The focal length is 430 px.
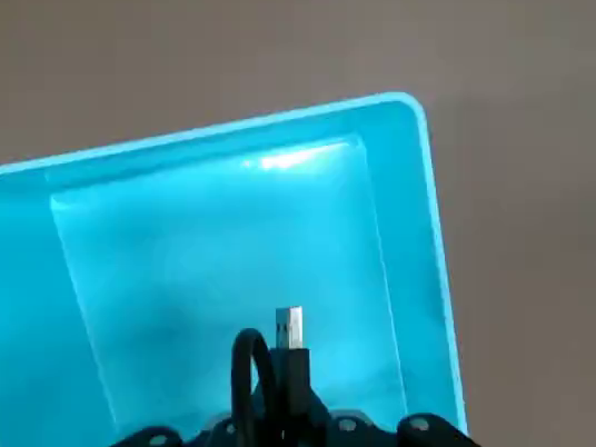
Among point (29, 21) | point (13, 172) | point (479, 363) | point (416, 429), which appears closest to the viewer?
point (416, 429)

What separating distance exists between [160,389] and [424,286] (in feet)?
0.68

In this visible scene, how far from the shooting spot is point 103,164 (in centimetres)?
22.6

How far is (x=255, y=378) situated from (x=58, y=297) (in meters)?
0.16

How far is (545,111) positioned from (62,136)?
1.084 ft

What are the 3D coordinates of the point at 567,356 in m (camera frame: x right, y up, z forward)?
(0.209, -0.103, 0.321)

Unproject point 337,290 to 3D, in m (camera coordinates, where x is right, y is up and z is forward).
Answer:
(0.029, -0.049, 0.309)

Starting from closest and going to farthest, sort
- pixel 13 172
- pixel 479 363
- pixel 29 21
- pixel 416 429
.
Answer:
pixel 416 429 → pixel 13 172 → pixel 29 21 → pixel 479 363

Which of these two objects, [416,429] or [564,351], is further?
[564,351]

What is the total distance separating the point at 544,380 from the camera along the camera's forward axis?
12.72 inches

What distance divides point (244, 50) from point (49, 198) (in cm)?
16.4

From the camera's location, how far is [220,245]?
0.992 feet

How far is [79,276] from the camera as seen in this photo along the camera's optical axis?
0.995ft

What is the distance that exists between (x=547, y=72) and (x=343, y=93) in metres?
0.14

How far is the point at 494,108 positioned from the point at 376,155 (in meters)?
0.10

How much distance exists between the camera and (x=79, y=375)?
0.29 m

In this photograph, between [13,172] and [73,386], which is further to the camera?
[73,386]

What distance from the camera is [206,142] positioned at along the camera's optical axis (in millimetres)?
217

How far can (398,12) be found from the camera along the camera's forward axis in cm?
28.7

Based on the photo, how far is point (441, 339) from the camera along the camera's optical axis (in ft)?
0.73

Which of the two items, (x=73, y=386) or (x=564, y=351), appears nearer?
(x=73, y=386)

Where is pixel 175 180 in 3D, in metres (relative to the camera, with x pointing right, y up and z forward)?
(-0.083, 0.029, 0.296)

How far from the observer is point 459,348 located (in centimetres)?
31.7
